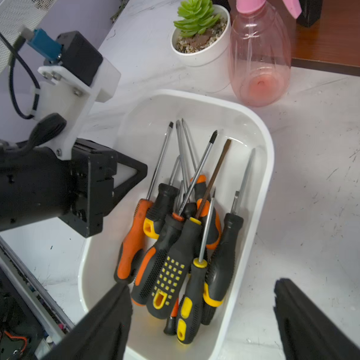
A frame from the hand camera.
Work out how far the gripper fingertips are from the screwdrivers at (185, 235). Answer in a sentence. I estimate 113 mm.
